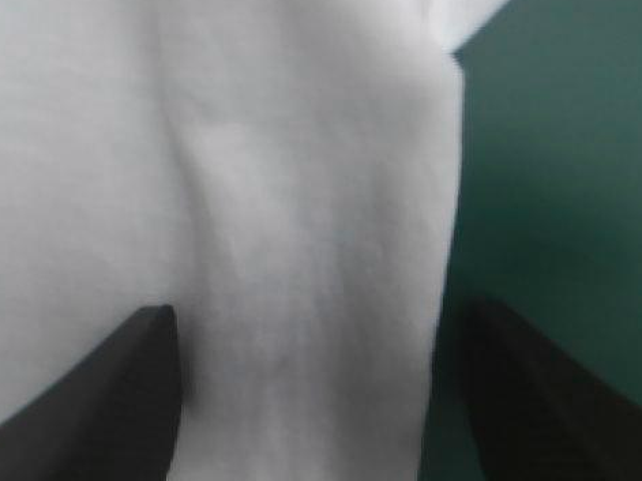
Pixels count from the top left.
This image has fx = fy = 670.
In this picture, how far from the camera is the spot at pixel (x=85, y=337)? About 12.7 centimeters from the camera.
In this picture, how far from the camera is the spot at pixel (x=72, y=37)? About 11.0 centimeters from the camera.
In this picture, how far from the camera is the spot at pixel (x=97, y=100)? About 11.3 centimeters from the camera.
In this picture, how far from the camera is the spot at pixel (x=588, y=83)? About 10.8 centimeters from the camera.
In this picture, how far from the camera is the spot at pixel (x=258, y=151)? About 11.3 centimeters from the camera.
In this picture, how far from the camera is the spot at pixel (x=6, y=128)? About 11.5 centimeters from the camera.
